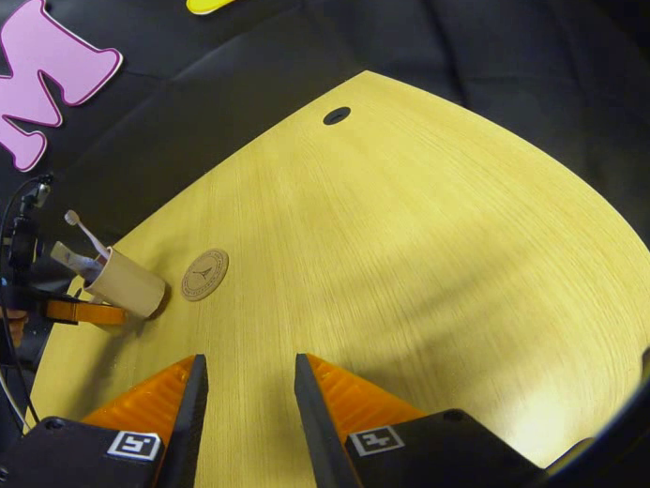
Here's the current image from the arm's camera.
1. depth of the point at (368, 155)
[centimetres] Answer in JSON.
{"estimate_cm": 36.9}
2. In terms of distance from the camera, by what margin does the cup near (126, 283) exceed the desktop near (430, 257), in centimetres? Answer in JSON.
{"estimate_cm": 8.3}
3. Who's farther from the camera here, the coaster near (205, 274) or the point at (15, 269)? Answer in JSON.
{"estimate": "coaster near (205, 274)"}
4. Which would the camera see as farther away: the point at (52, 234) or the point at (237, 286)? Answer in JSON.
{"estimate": "point at (52, 234)"}
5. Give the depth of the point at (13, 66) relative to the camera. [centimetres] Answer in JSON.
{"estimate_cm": 22.2}
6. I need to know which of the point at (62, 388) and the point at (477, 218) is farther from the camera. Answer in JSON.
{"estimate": "point at (62, 388)"}
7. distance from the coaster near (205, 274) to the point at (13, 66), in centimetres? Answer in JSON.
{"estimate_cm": 59.9}
